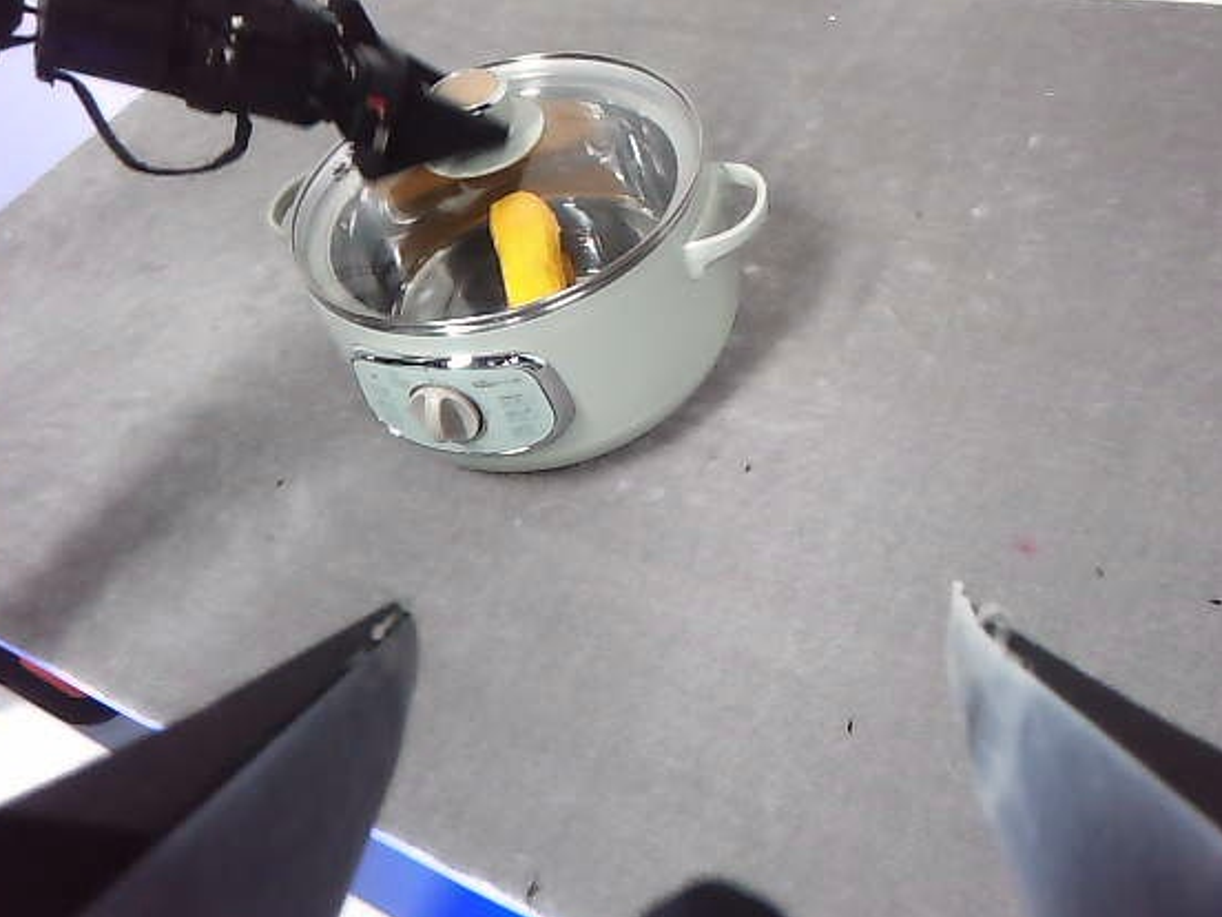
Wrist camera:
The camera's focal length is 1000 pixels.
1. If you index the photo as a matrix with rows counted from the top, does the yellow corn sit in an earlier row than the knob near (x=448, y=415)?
yes
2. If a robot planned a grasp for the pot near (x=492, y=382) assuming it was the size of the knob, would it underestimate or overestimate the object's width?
underestimate
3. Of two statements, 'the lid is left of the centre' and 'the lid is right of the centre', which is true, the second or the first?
the first
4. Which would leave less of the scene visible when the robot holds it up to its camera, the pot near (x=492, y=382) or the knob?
the pot
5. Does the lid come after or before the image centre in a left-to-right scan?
before
